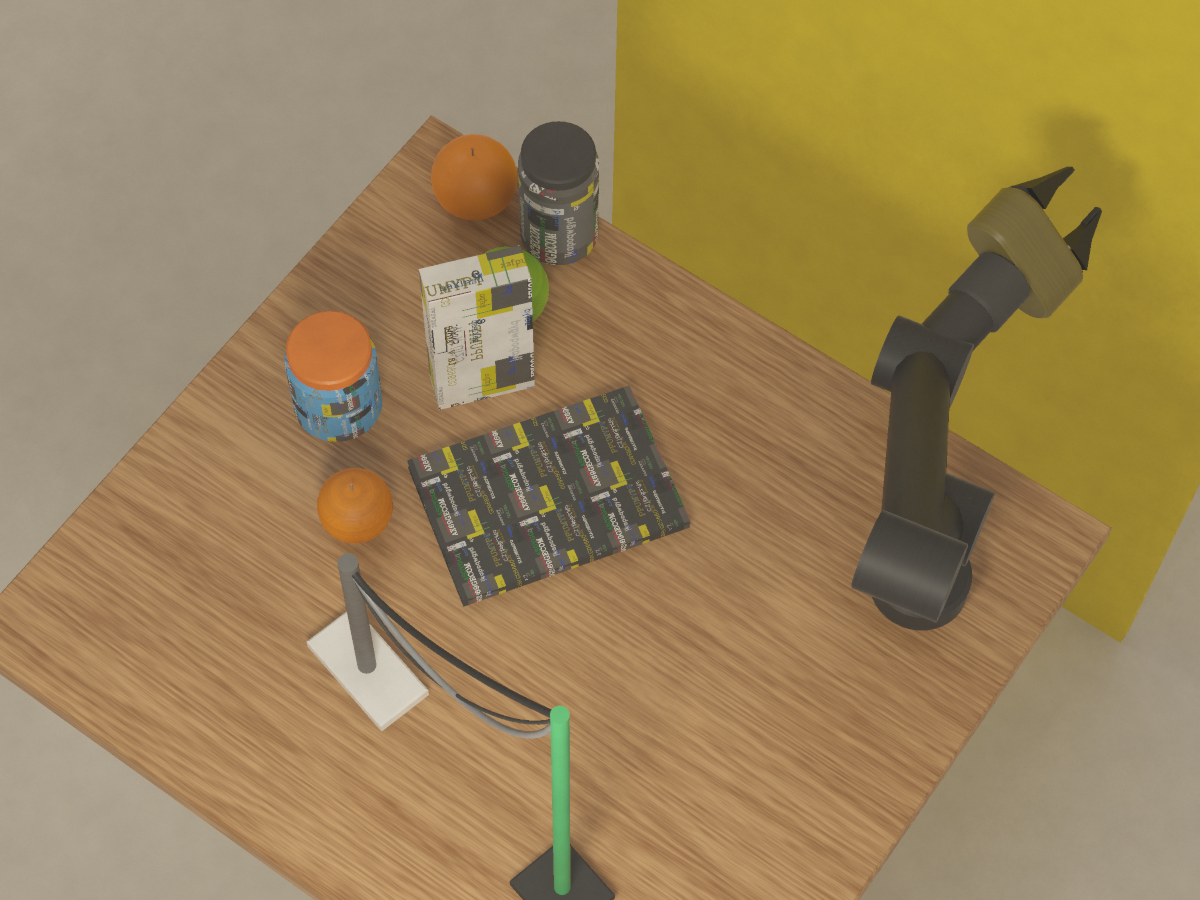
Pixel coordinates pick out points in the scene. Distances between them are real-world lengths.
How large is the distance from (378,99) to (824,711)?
1632 mm

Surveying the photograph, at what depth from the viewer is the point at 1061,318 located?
2736mm

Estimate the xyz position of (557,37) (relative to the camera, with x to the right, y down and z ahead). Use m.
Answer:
(-0.061, -0.589, 3.643)

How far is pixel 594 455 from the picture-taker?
2315 mm

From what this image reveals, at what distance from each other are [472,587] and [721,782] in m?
0.28

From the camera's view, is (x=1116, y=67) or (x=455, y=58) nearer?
(x=1116, y=67)

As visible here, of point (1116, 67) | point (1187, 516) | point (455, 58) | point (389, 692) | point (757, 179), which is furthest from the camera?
point (455, 58)

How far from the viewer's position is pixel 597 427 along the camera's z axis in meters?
2.33

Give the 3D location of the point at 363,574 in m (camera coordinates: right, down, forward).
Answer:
(-0.211, 0.111, 2.274)

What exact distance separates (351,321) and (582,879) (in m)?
0.53

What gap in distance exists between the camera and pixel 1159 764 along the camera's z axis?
123.82 inches

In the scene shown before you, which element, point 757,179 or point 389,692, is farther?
point 757,179

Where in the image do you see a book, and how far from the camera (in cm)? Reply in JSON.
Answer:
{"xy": [547, 495], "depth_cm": 229.6}

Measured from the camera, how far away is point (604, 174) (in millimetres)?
3537

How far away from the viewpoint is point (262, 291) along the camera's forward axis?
3445 millimetres

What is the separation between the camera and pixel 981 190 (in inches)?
104.12

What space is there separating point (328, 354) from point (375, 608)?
30.2 cm

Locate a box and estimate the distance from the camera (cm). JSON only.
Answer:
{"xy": [478, 326], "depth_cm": 223.7}

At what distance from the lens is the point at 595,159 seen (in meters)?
2.31
